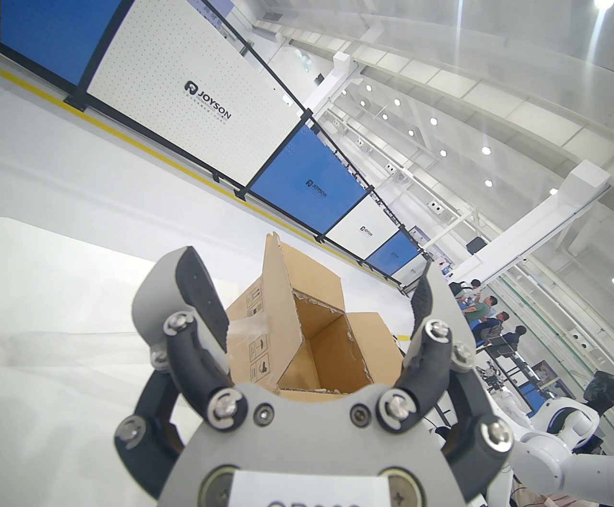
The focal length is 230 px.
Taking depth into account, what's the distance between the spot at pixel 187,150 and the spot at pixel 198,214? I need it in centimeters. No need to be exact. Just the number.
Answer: 76
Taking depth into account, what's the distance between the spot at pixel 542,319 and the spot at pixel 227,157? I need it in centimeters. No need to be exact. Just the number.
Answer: 1047
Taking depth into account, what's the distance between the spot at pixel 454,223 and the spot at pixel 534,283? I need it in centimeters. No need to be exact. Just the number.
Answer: 338
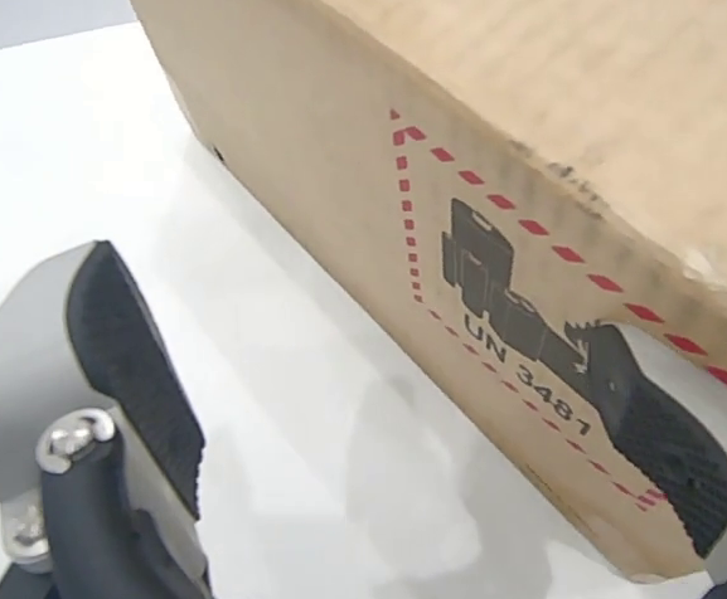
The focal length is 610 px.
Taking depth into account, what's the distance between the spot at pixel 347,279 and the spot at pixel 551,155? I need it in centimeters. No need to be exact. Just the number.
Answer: 17
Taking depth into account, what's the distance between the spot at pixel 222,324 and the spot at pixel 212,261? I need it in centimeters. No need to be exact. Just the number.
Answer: 4
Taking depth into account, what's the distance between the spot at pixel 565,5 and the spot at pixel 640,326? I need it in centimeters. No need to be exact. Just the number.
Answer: 6
